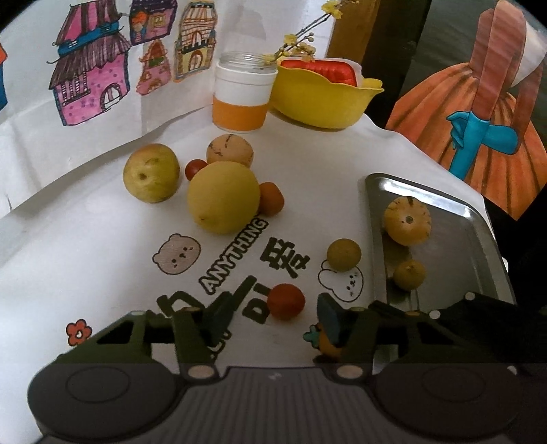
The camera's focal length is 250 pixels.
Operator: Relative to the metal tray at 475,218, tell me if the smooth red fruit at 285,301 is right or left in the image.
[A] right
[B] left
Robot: B
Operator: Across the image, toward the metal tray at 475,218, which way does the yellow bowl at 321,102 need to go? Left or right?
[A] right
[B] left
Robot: A
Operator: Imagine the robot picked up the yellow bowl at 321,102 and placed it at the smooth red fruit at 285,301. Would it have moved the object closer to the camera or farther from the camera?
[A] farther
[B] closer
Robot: B
